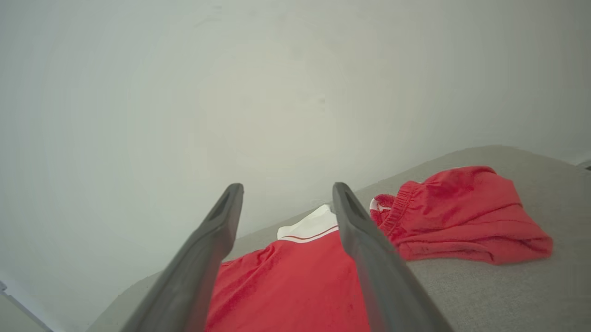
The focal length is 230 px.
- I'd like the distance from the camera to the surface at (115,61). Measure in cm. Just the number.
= 56.1
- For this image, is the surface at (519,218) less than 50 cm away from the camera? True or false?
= true
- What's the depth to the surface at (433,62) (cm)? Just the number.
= 49.9
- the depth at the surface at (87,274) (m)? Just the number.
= 0.816
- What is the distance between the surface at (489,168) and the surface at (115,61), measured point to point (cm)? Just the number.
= 81.5
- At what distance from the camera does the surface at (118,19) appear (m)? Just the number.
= 0.524
